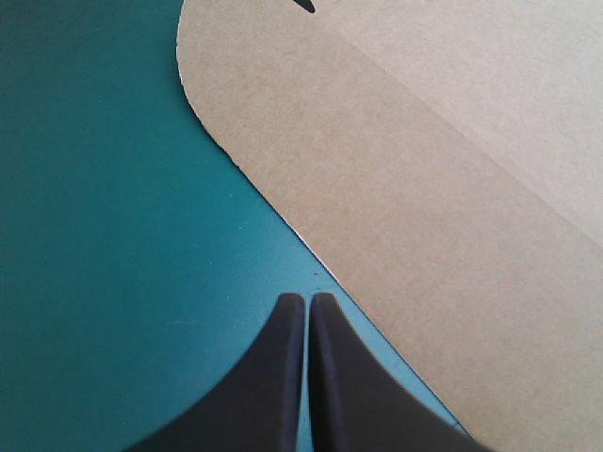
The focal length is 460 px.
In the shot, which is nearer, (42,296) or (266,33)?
(42,296)

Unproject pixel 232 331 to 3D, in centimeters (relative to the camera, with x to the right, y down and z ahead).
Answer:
(-3.5, 6.5, 23.8)

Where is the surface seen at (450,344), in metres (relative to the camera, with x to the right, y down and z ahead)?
(0.074, 0.069, 0.229)

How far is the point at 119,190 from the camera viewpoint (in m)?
0.28

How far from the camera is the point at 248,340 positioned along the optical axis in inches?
9.30

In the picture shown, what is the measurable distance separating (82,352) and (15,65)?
0.714 ft

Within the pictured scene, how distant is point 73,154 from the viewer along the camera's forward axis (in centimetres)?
29.4

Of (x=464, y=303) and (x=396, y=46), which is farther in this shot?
(x=396, y=46)

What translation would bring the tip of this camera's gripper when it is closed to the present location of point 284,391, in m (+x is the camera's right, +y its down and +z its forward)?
(-0.004, -0.002, -0.047)

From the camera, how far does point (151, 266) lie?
257 millimetres

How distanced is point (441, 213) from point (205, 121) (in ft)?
0.51

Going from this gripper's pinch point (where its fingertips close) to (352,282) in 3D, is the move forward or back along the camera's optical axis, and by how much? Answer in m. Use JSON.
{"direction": "forward", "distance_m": 0.124}

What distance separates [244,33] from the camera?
332 millimetres

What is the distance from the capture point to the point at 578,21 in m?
0.32

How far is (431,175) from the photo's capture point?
27.2cm

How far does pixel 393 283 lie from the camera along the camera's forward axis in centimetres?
24.4

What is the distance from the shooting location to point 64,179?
0.937ft

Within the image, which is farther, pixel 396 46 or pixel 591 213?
pixel 396 46

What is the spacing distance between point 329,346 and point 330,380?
0.040 ft

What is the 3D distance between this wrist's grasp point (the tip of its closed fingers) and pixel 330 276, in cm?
12.8

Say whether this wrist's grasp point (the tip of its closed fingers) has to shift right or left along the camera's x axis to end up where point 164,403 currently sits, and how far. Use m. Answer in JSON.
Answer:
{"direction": "left", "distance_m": 0.066}

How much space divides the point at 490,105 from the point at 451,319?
139mm

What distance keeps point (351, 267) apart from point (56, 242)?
167 mm

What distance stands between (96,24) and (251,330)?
257 mm

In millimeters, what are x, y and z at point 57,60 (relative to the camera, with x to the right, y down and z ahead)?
(-171, -102, 332)
